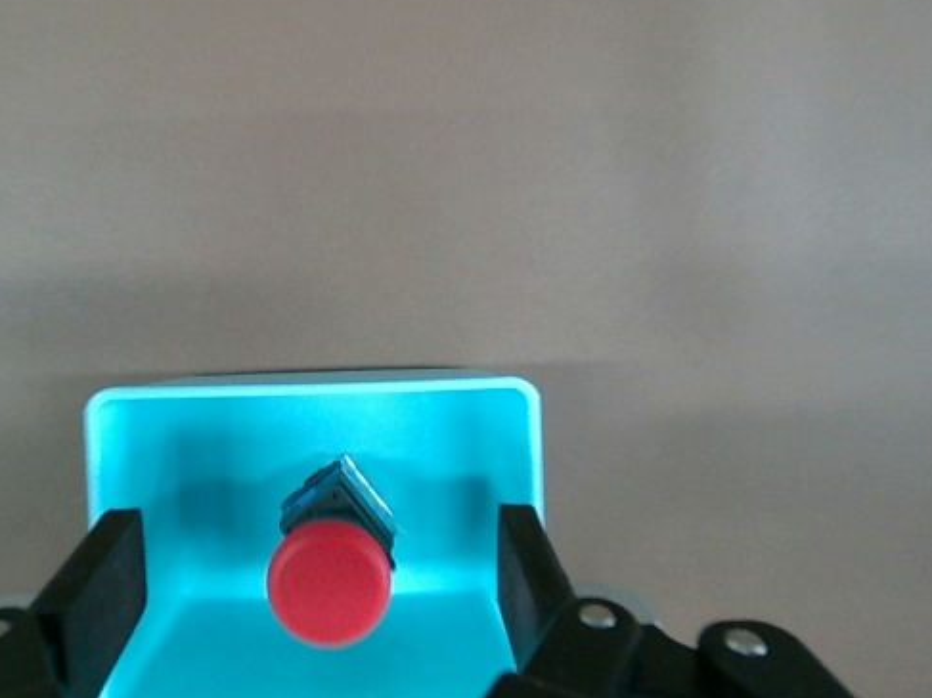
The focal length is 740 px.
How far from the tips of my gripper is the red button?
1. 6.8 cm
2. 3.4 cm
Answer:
1.
